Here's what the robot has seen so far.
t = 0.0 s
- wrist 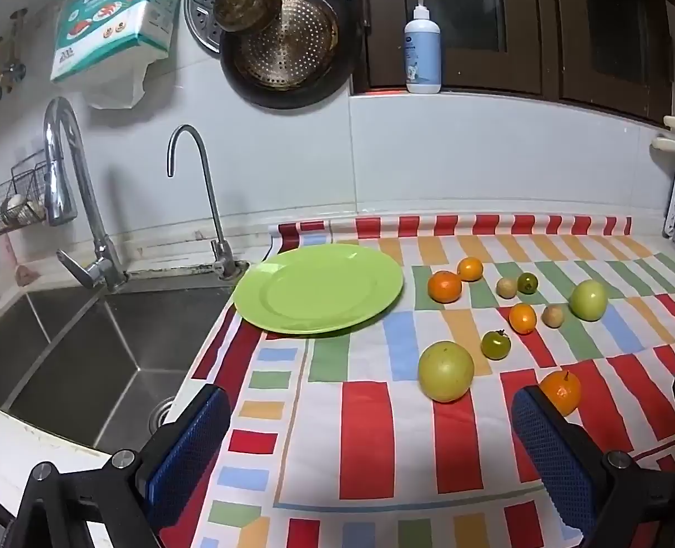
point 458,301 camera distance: 40.1 centimeters.
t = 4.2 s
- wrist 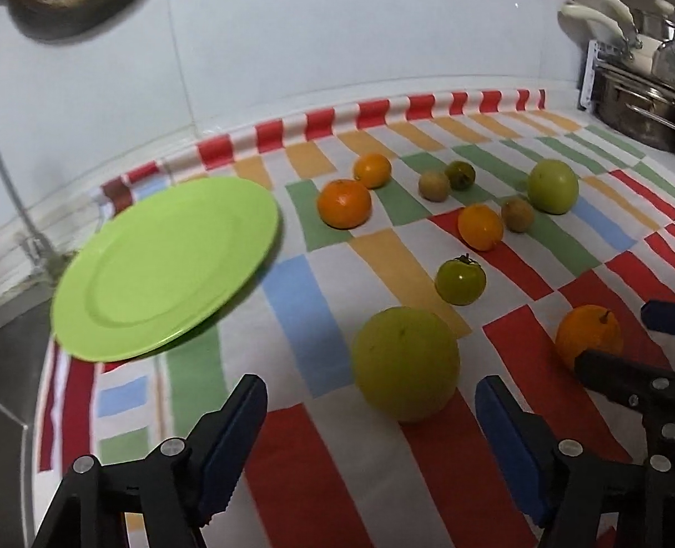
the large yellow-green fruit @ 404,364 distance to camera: 12.7 centimeters.
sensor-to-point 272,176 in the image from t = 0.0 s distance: 57.9 centimeters.
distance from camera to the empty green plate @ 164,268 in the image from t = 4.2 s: 25.7 centimeters.
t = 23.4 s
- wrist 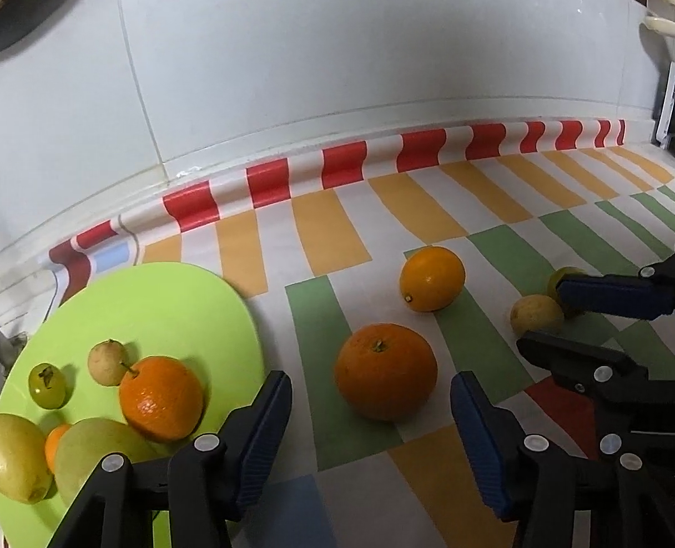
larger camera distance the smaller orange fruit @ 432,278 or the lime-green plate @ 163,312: The lime-green plate.
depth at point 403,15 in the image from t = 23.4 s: 22.9 centimeters.
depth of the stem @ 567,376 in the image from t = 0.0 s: 22.3 centimeters.
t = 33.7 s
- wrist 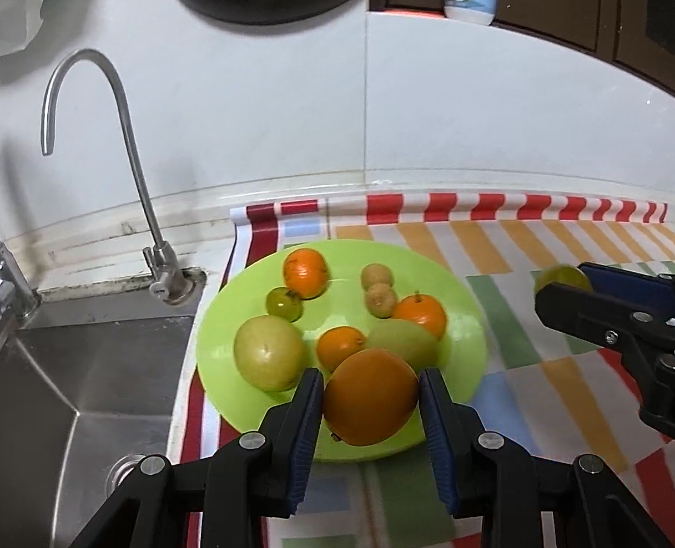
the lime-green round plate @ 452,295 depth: 27.3 centimeters.
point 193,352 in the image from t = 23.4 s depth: 16.7 centimeters.
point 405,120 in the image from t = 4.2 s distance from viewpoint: 44.7 centimeters.
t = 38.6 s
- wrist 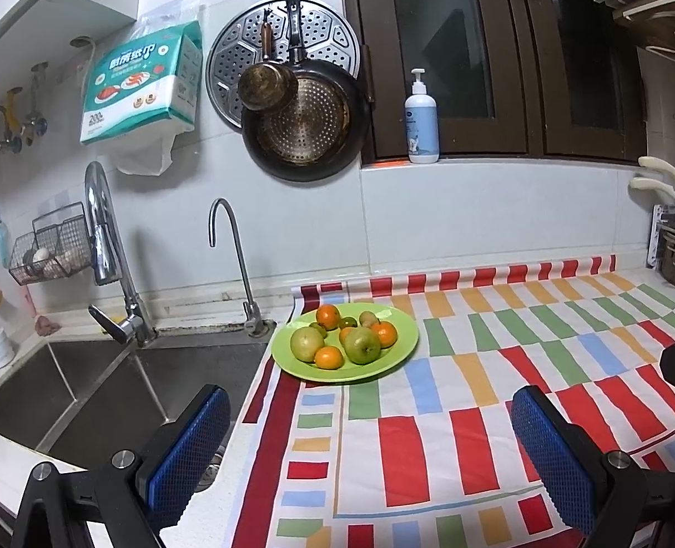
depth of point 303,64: 51.2 centimeters.
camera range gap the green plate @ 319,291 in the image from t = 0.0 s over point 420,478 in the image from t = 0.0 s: 24.0 centimeters.
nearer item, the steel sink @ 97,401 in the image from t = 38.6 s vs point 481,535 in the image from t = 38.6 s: Point 481,535 in the image from t = 38.6 s.
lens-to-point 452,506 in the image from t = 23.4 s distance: 10.3 centimeters.
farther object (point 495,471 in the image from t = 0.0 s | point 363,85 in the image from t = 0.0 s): Point 363,85 in the image from t = 0.0 s.
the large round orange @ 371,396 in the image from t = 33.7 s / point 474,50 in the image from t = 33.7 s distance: 37.4 centimeters.
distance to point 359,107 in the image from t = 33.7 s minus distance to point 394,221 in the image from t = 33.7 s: -6.3 centimeters.
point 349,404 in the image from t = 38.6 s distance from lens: 38.5 centimeters.
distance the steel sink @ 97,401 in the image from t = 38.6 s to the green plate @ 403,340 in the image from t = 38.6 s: 53.9 centimeters.
